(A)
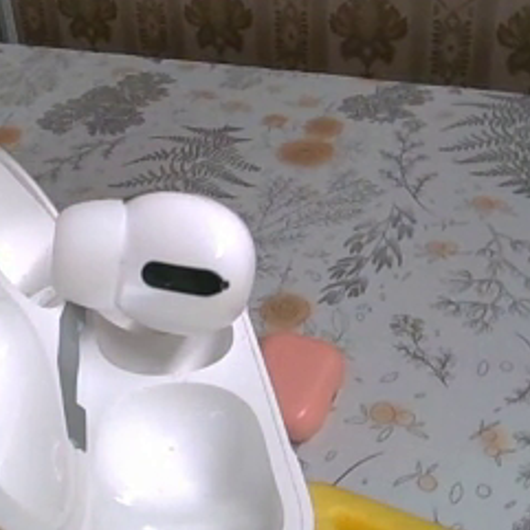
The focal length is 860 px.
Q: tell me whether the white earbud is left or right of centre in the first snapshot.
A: Left
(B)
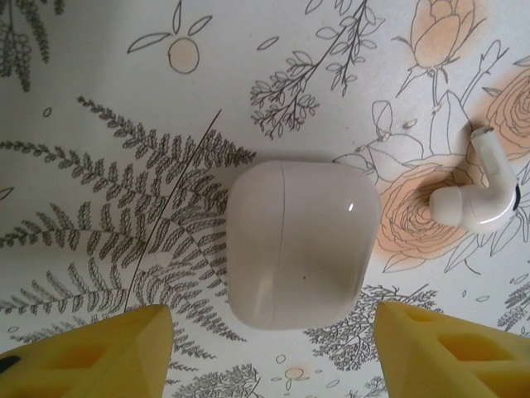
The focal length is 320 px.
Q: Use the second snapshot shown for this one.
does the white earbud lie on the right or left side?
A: Right
